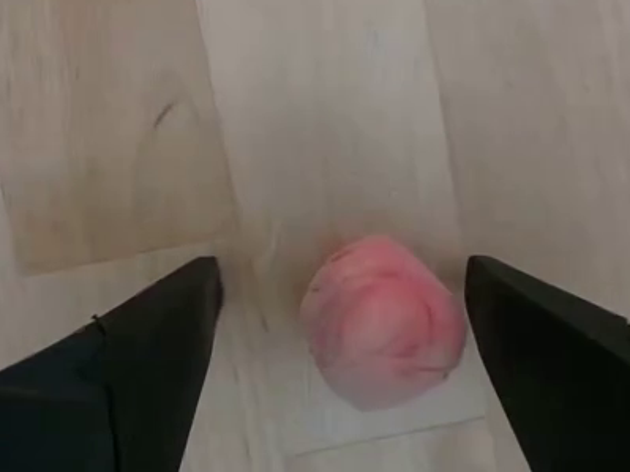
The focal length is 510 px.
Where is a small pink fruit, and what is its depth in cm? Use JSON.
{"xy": [384, 322], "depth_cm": 9.0}
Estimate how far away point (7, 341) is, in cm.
10.7
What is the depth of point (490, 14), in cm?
10.6
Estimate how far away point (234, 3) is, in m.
0.103
